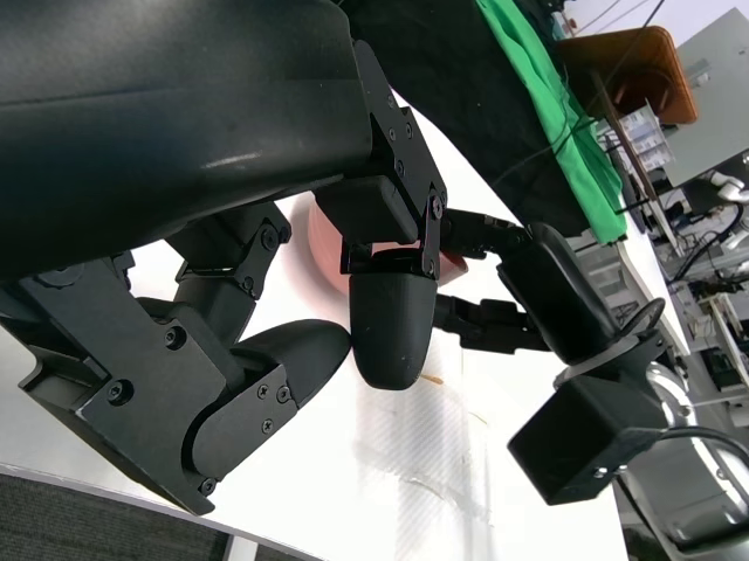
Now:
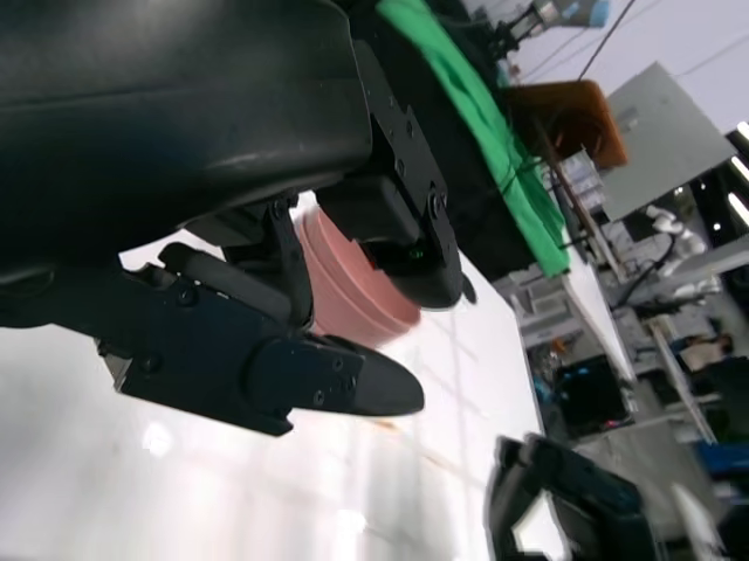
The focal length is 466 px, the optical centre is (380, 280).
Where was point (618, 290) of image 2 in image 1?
[675, 264]
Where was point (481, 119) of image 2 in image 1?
[535, 73]
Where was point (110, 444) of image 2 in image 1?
hidden
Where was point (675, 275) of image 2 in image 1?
[741, 247]
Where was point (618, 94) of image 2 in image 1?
[687, 46]
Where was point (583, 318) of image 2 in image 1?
[639, 288]
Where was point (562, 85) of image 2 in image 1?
[625, 34]
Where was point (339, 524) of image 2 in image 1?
[385, 474]
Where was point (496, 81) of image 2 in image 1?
[551, 34]
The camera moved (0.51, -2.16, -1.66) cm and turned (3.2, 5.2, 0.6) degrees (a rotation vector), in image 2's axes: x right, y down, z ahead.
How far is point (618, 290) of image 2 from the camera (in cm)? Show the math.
Match in image 1: (675, 264)
Lens distortion: small
Corrected for the turn = (675, 264) rotated by (-3.2, -5.2, -0.6) degrees = (619, 287)
Parallax in y = 287 − 290 = -3 px, too small to triangulate
Estimated depth ≈ 309.2 cm
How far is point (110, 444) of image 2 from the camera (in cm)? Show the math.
Match in image 1: hidden, so can't triangulate
Estimated depth ≈ 23.0 cm
